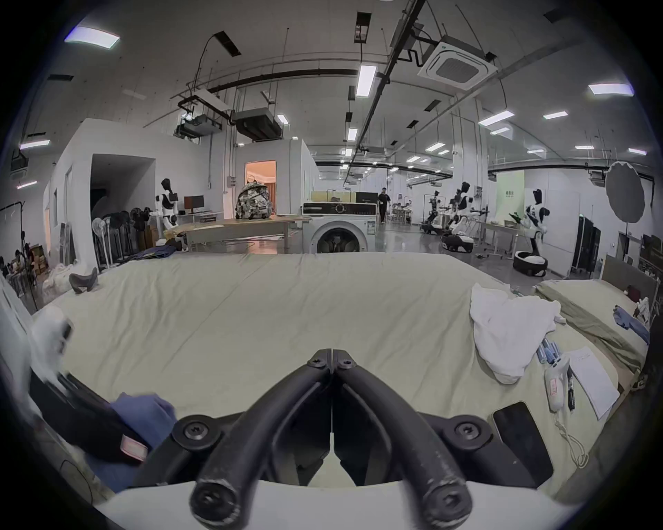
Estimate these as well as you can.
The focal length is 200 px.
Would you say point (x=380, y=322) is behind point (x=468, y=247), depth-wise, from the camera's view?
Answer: nope
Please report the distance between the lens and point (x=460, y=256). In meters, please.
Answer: 3.49 meters
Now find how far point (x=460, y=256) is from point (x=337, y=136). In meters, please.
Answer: 6.59 meters
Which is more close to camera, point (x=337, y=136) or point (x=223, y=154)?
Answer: point (x=223, y=154)
